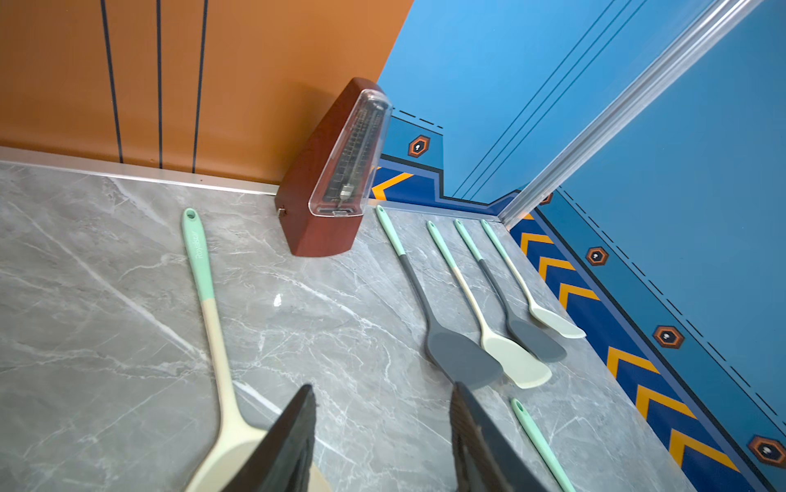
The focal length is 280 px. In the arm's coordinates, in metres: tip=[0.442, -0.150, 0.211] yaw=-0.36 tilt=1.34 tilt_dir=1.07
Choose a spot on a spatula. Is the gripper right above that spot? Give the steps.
Spatula: at (215, 340)
Where the gripper would land: (259, 488)
Offset right in the image ~ -0.070 m
Offset up in the image ~ 0.093 m
Image right, in the arm's axes = (cos(yaw), sin(yaw)) = (cos(-0.36), sin(-0.36)) = (0.936, -0.352)
Image up, in the arm's axes = (-sin(yaw), cos(yaw)) = (0.352, 0.936)
Move = offset right * image right + offset up * image up = -0.070 * (0.936, -0.352) + 0.093 * (0.352, 0.936) = (-0.033, 0.112) m
Target = tip + move = (0.442, -0.150) + (-0.033, 0.112) = (0.409, -0.038) m
Length of the move = sqrt((-0.033)**2 + 0.112**2) = 0.117 m
Lined up (within 0.02 m)? 0.117 >= 0.02, so no
